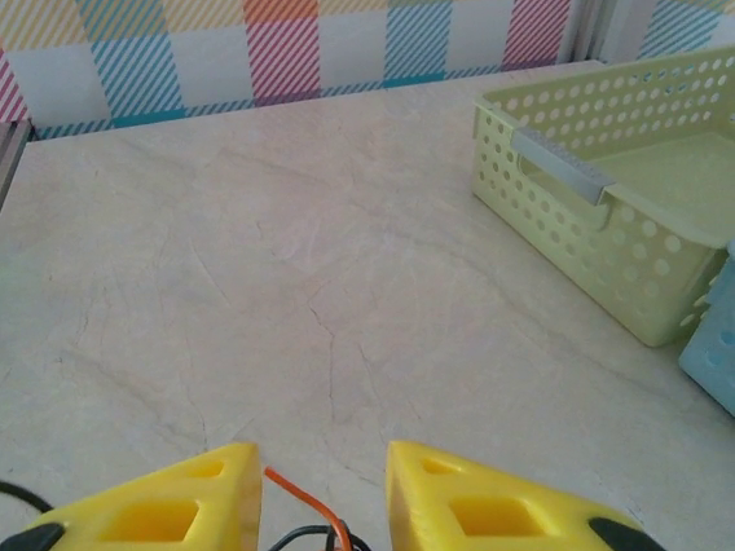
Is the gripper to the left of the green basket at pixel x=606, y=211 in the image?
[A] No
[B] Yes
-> B
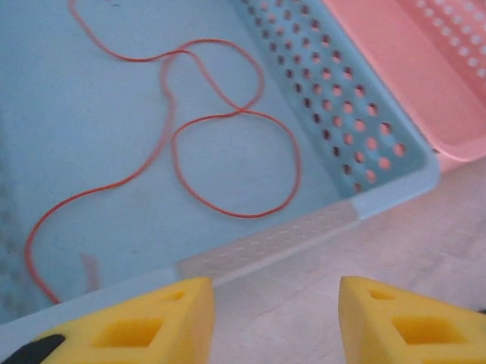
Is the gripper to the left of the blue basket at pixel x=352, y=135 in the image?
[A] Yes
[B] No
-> A
